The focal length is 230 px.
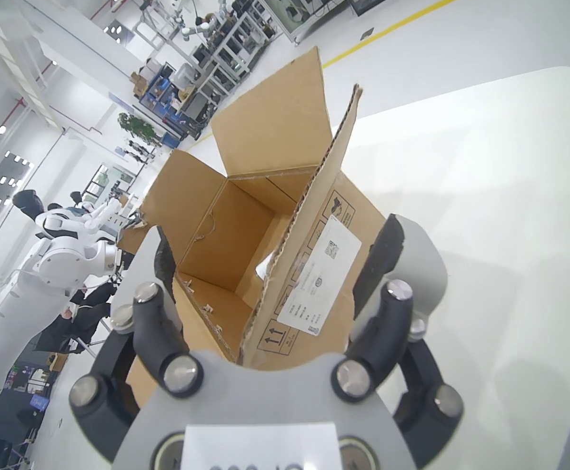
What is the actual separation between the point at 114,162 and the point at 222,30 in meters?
4.093

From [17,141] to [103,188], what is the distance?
2.011 m

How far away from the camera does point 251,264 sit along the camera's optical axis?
1.802 feet

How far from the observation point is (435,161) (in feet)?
1.200

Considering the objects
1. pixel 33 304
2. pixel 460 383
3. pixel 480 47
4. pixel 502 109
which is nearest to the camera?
pixel 460 383

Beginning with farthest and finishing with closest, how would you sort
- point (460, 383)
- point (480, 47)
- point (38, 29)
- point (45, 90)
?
point (45, 90), point (38, 29), point (480, 47), point (460, 383)

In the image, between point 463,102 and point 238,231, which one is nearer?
point 463,102

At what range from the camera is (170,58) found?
4566 millimetres

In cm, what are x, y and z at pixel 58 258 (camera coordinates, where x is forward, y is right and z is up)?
(38.3, -41.7, -4.4)

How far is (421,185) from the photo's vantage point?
0.367 meters

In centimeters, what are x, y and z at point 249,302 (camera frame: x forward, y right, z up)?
(50.1, -8.3, -14.8)

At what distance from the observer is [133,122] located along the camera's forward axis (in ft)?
15.409

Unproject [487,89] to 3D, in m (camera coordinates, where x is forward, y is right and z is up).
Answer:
(0.343, 0.325, 0.230)

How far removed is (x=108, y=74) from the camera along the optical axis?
12.650 ft

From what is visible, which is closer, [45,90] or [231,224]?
[231,224]

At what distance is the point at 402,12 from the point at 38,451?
7.371 m

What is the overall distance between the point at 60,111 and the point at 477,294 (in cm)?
734.8

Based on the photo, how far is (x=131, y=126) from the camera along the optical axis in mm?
4759

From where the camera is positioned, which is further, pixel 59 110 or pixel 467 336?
pixel 59 110

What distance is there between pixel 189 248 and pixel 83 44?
576.9 cm

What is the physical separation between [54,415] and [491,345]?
5.468m

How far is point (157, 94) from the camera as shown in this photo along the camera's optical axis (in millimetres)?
4331

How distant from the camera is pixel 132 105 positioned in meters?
4.265
